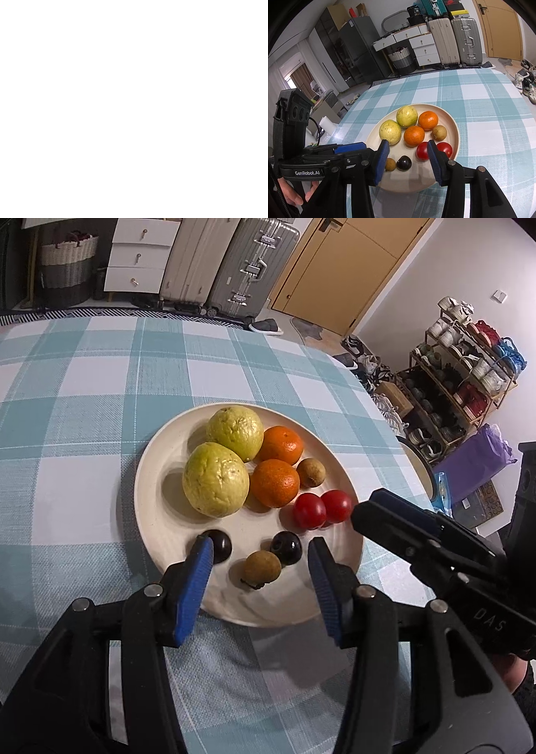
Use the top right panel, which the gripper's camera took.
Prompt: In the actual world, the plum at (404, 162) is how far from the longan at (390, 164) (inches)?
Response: 1.0 inches.

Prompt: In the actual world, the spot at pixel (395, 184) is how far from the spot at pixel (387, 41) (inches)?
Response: 66.2 inches.

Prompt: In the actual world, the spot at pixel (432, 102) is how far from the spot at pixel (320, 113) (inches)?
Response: 45.9 inches.

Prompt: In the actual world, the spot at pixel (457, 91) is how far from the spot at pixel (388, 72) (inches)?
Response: 71.3 inches.

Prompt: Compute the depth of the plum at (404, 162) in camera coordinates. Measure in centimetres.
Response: 15.7 centimetres.

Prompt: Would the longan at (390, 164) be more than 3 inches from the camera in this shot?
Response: Yes.

